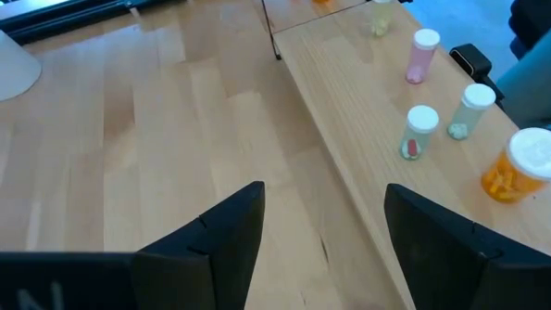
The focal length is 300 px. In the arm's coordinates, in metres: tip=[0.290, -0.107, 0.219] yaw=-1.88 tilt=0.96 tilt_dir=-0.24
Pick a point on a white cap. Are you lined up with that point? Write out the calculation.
White cap: pixel (542, 156)
Going straight down, the gripper lands at: (333, 295)
Gap right in the image ≈ 0.167 m
Gap up in the image ≈ 0.078 m
Image right, in the arm's axes = (cos(yaw), sin(yaw)) = (cos(-1.88), sin(-1.88)) = (-0.304, -0.953)
Image up, in the arm's axes = (-sin(yaw), cos(yaw)) = (0.953, -0.304)
Move = gap right · image right + gap up · image up = 0.167 · (-0.304, -0.953) + 0.078 · (0.953, -0.304) = (0.024, -0.183) m
Goal = tip + move = (0.290, -0.107) + (0.024, -0.183) = (0.314, -0.290) m
Length of the move = √(0.024² + (-0.183)²) = 0.185 m
Lined up (within 0.02 m)? 0.185 ≥ 0.02, so no
